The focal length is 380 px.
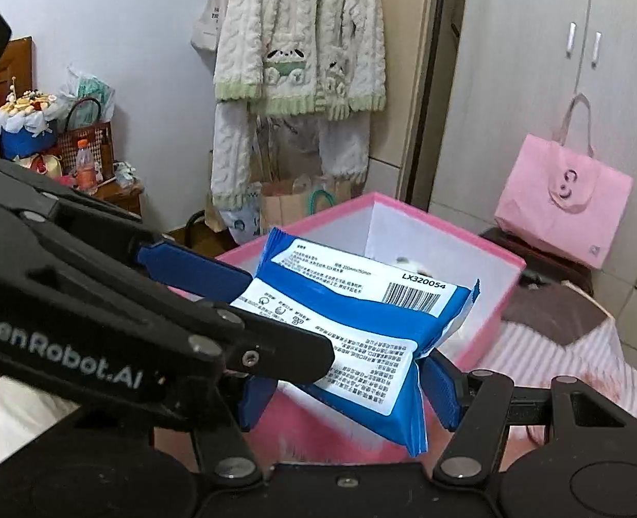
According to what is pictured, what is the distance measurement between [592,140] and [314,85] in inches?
30.87

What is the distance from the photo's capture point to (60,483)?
0.145ft

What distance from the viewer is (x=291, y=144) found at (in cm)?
155.6

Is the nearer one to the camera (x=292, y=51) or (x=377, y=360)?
(x=377, y=360)

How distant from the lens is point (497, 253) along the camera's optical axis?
379 mm

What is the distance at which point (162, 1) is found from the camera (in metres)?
1.156

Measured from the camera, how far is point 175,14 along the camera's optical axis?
1223mm

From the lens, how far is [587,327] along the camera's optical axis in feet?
1.583

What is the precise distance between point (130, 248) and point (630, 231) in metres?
1.122

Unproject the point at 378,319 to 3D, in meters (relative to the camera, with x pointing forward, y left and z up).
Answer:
(0.142, -0.022, -0.022)

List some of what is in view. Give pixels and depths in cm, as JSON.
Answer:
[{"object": "pink box", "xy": [491, 318], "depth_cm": 29.6}, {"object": "fleece robe", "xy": [300, 35], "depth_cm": 93.5}, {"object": "striped bedcover", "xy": [573, 360], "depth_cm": 38.8}]

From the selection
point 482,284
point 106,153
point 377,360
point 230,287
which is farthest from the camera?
point 106,153

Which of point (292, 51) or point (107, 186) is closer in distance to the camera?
point (292, 51)

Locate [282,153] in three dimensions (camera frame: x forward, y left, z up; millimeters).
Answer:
(1627, 157, 455)

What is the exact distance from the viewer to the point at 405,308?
0.143m

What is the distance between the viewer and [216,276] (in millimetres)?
177

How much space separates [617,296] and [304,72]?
3.657 feet

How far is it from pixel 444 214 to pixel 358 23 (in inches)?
26.16
